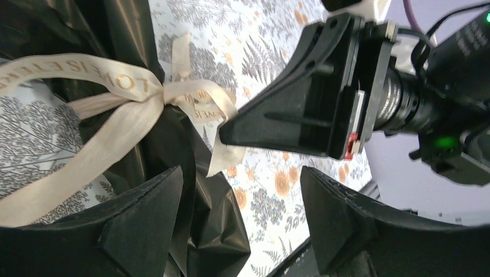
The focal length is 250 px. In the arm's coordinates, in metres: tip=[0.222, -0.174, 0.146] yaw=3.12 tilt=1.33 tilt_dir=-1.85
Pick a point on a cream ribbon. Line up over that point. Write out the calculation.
Cream ribbon: pixel (138, 94)
Where the gripper would land: (139, 193)
Offset right in the picture ≈ -0.046 m
Offset up in the picture ≈ 0.057 m
Picture right, in the arm's axes = (cos(yaw), sin(yaw)) = (cos(3.12), sin(3.12)) = (-1.000, 0.022)
Picture up, in the arm's axes = (-sin(yaw), cos(yaw)) = (-0.022, -1.000)
Move = offset right × picture right + offset up × picture up = -0.046 × (-1.000, 0.022) + 0.057 × (-0.022, -1.000) = (0.045, -0.058) m
Target = tip + move = (0.222, -0.174) + (0.045, -0.058) = (0.267, -0.232) m
Length of the move = √(0.045² + (-0.058)²) = 0.073 m
Lined up before moving (within 0.02 m)? 0.073 ≥ 0.02, so no
